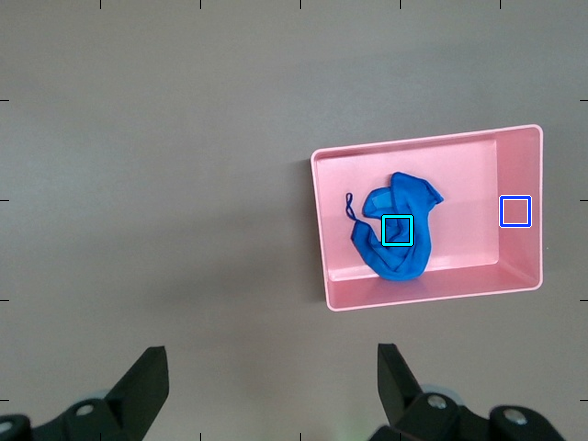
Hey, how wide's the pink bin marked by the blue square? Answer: Around 33.5 centimeters, I'd say.
